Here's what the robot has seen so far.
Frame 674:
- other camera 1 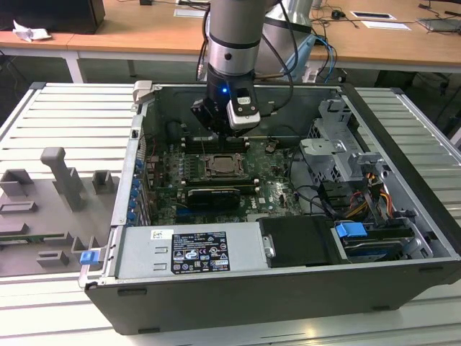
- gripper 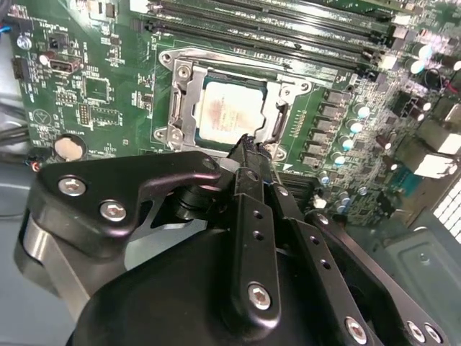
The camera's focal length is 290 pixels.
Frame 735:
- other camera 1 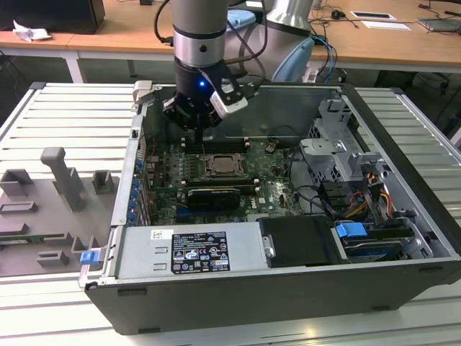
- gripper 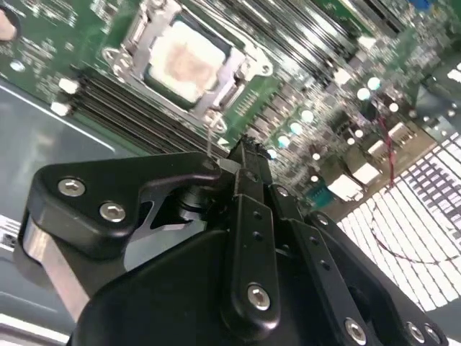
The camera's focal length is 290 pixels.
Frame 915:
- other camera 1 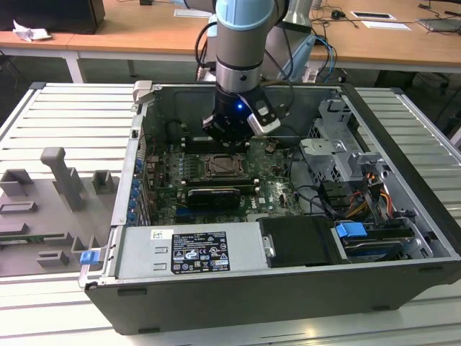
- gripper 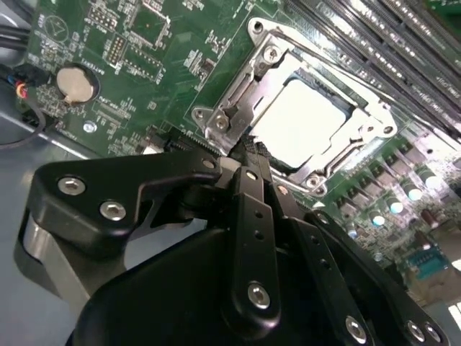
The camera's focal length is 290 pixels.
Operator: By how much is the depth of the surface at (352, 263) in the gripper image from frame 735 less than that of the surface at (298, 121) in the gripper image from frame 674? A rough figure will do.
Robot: 11 cm
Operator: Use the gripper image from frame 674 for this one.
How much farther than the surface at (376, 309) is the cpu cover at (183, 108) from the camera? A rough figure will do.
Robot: About 11 cm
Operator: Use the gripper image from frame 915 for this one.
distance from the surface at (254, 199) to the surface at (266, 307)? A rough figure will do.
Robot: About 4 cm
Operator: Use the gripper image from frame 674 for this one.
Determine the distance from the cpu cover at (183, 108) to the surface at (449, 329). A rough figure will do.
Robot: About 21 cm
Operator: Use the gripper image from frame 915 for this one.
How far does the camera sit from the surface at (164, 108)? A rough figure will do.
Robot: About 17 cm
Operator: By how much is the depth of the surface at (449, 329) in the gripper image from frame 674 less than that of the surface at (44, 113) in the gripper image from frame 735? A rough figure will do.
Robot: 5 cm
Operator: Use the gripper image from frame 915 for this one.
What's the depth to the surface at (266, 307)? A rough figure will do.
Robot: About 6 cm
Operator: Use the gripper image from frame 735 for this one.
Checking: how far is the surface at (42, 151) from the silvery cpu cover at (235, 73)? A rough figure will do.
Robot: About 17 cm
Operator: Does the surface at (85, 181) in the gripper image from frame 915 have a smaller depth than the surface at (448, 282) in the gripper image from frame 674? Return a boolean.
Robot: True
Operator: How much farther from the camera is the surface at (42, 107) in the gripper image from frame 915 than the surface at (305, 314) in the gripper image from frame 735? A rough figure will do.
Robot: 10 cm
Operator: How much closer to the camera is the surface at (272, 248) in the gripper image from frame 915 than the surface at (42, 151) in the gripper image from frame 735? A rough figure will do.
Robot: 15 cm
